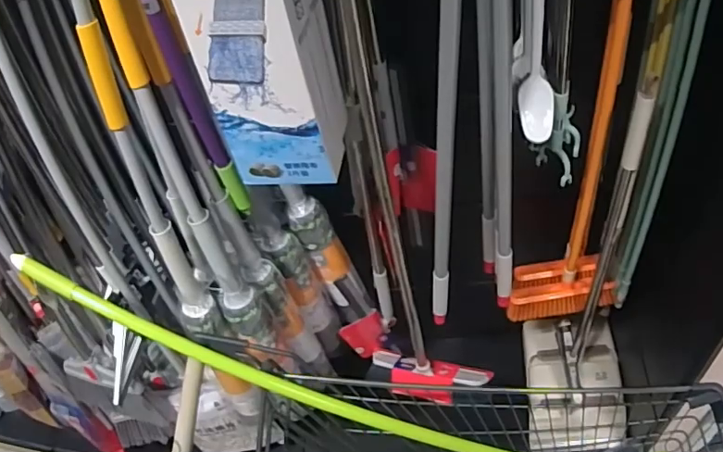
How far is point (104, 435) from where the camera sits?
1.421 meters

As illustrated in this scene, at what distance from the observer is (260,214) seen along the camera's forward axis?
3.586ft

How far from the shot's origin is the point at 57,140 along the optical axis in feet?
2.915

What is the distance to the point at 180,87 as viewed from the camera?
77.4cm

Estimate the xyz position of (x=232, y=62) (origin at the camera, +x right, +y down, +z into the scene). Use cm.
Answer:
(-14.4, -17.3, 59.0)

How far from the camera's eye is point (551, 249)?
1.264m

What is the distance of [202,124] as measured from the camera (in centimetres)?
82.1

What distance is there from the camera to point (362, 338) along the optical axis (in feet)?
4.233

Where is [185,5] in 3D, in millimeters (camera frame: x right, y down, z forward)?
(-191, -224, 545)

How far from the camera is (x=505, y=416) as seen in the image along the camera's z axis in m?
1.616

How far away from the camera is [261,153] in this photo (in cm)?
68.9
